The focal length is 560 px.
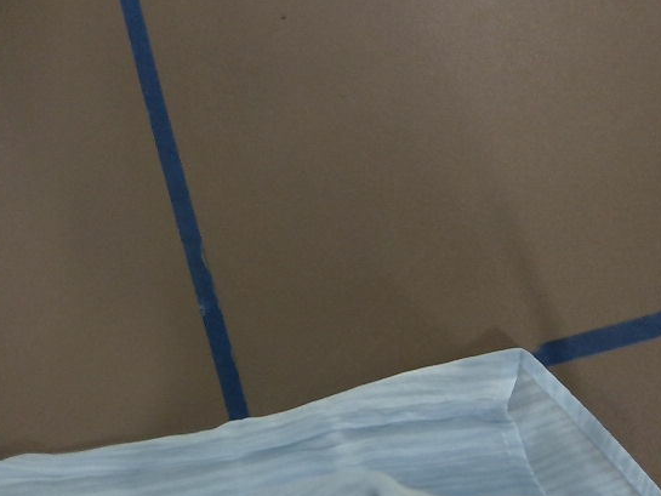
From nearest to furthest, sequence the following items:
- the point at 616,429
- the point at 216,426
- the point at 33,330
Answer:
the point at 616,429, the point at 216,426, the point at 33,330

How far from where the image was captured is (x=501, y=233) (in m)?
0.242

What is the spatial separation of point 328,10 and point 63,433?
0.235m

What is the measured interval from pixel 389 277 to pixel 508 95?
96mm

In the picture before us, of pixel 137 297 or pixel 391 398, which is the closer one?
pixel 391 398

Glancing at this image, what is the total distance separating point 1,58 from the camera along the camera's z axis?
0.291 meters

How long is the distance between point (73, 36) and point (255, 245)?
0.146 meters

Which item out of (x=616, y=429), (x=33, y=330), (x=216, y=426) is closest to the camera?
(x=616, y=429)

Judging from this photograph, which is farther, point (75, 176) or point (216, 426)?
point (75, 176)

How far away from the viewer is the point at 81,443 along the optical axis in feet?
0.863

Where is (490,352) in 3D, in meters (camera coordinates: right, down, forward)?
(0.068, 0.044, 0.237)

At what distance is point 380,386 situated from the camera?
0.788 feet

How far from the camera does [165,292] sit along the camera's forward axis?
265mm

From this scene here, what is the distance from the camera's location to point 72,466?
26.0cm

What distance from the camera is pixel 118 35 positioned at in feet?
0.922

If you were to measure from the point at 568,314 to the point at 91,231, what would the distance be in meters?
0.223

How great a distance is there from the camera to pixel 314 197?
0.845 ft

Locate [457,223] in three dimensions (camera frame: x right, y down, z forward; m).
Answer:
(0.056, -0.011, 0.246)

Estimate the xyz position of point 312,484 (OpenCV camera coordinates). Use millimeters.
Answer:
(-8, 100, 240)

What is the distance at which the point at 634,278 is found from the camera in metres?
0.230

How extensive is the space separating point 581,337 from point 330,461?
0.117 meters

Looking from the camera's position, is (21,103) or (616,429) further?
(21,103)

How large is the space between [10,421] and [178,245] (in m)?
0.117
